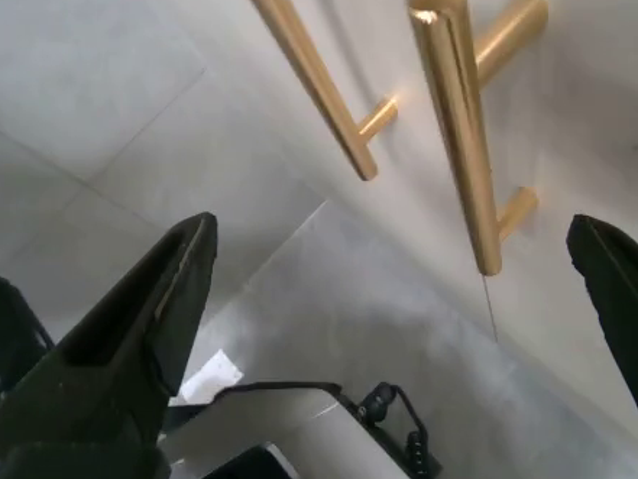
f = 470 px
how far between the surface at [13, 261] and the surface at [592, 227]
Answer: 67.7 cm
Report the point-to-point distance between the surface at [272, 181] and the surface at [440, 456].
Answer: 50.0 cm
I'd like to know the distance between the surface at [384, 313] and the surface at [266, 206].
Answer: 27.1 cm
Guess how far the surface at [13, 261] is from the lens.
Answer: 62.1 cm
